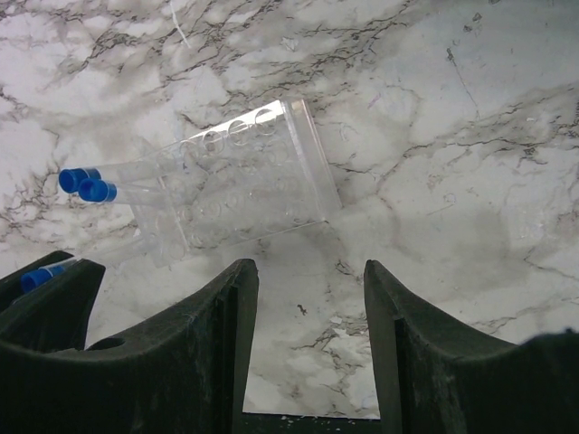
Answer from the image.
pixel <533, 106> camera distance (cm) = 21.0
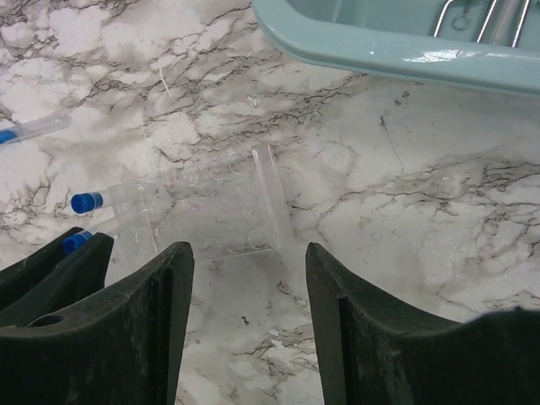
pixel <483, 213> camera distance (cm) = 25.4
